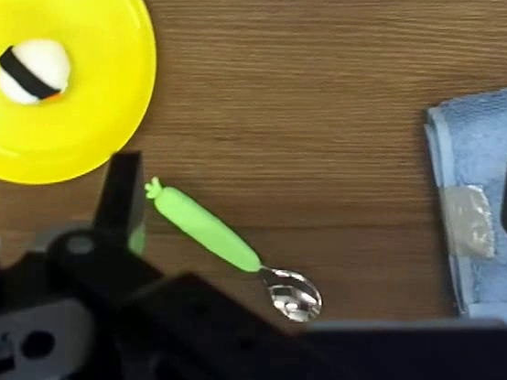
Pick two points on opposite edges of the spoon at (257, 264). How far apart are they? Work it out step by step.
Real size ≈ 15.5 cm
Edges: (153, 179), (317, 314)
Size in the image = √((317 − 153)² + (314 − 179)²) = 212 px
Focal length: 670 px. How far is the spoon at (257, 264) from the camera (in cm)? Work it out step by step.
Distance = focal length × real size ÷ size in the image = 670 × 15.5 ÷ 212 = 49.0 cm
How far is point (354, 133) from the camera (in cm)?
46.8
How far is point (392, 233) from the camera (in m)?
0.475
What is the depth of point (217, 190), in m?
0.488
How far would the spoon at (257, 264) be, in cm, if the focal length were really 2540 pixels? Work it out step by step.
Distance = focal length × real size ÷ size in the image = 2540 × 15.5 ÷ 212 = 185.7 cm
